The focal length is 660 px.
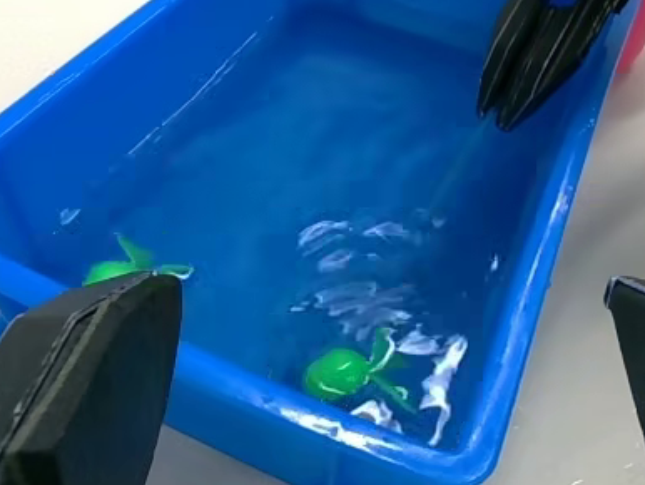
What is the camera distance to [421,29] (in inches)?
14.71

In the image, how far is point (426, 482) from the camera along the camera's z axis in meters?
0.155

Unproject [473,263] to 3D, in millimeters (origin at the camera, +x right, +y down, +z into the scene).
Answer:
(66, 9, 284)

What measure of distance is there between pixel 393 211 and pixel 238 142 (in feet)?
0.299

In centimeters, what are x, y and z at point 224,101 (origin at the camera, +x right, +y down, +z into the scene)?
(-5.1, -7.4, 34.9)

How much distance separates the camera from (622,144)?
362 mm

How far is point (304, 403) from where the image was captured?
169mm

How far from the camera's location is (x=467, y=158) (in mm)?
332

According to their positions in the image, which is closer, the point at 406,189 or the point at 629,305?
the point at 629,305

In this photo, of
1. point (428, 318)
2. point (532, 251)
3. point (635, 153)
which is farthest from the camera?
point (635, 153)

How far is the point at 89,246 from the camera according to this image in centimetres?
28.3

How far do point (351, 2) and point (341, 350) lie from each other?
22.6cm

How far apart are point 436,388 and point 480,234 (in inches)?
3.29

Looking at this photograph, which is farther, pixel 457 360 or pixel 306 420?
pixel 457 360

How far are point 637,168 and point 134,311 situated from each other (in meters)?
0.336

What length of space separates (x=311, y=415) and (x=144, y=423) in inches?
3.38

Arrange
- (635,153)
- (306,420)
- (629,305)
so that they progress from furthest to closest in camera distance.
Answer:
(635,153) > (306,420) > (629,305)

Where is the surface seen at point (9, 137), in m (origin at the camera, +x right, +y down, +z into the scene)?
(-0.110, -0.037, 0.239)

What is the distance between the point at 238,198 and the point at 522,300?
158 millimetres

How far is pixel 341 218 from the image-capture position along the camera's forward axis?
0.302 metres

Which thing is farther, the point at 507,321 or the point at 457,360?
the point at 457,360

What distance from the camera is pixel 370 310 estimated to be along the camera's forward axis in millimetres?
266

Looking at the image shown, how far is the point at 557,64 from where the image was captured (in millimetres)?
252
